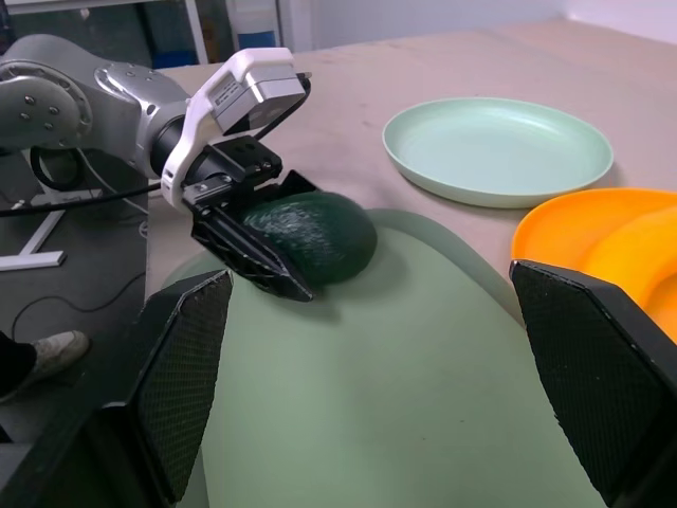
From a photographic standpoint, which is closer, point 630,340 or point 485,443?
point 630,340

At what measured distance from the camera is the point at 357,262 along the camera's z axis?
0.247 metres

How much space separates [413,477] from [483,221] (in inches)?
7.49

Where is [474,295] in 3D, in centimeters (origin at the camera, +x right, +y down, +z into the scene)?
(8.0, 2.4, 23.6)

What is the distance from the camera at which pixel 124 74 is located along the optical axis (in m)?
0.266

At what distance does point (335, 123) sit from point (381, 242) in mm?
222

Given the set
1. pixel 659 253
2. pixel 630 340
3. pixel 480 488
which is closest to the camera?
pixel 630 340

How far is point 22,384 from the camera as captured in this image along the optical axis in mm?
977

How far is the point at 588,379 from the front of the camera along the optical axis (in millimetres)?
73

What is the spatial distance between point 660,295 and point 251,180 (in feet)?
0.773

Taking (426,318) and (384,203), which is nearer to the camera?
(426,318)

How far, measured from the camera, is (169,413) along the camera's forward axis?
66 millimetres

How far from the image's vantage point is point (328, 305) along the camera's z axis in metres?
0.238

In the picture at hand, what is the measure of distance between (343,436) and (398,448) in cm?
2.4

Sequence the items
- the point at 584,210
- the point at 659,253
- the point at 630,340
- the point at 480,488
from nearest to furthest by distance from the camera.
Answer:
the point at 630,340 → the point at 480,488 → the point at 659,253 → the point at 584,210

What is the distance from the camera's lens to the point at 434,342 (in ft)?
0.707

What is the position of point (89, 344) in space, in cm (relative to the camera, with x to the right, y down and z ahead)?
(-64.4, 24.0, 109.1)

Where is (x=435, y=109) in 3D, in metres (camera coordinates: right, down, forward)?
(0.107, -0.151, 0.434)

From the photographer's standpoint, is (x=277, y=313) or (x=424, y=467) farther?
(x=277, y=313)

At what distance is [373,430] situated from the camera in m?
0.182

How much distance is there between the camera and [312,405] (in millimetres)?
193

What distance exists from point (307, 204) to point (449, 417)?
133mm

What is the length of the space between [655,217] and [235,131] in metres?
0.249
